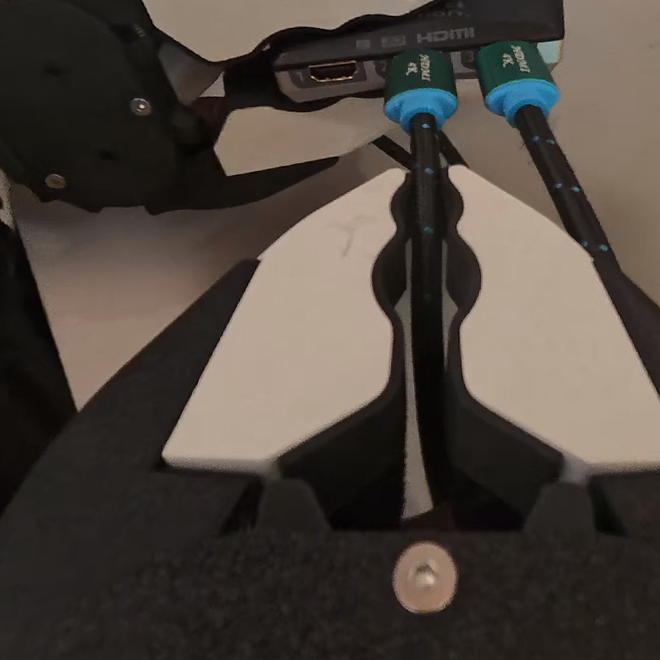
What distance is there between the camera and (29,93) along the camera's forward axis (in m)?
0.16

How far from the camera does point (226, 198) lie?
0.20 metres

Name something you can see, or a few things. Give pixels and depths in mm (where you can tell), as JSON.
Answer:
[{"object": "braided cable", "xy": [425, 265]}, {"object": "switch", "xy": [510, 7], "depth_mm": 135}]

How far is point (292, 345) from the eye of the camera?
83 mm

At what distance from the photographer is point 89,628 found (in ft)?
0.19

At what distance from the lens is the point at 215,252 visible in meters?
0.30

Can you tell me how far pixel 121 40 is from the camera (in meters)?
0.15

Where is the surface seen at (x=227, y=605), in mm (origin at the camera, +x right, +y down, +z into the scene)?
(-8, 23, 56)

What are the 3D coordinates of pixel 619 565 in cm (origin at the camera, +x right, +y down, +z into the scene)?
(2.8, 2.2, 5.2)

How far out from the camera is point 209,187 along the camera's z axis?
0.19 m

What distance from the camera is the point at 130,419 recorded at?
0.08 meters
